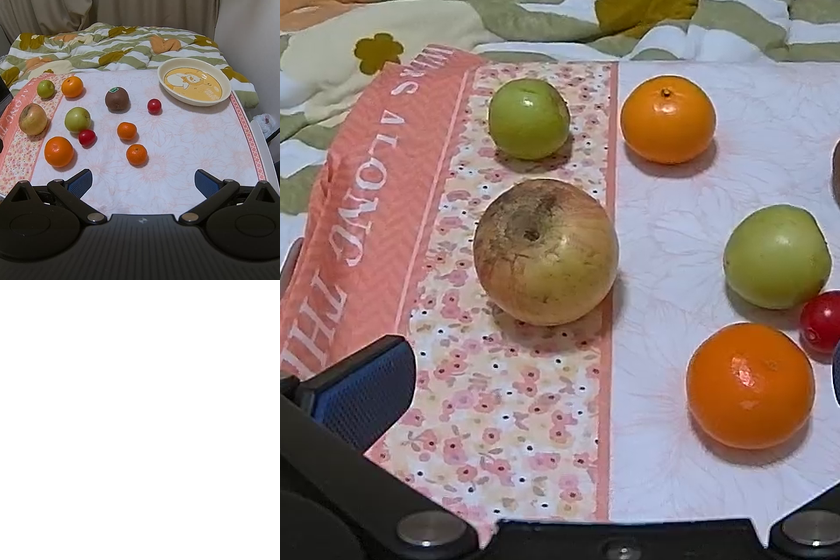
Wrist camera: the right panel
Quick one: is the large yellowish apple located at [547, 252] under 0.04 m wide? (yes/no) No.
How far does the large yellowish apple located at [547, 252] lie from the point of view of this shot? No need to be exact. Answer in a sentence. Looking through the camera, the large yellowish apple located at [547, 252] is about 0.30 m away.
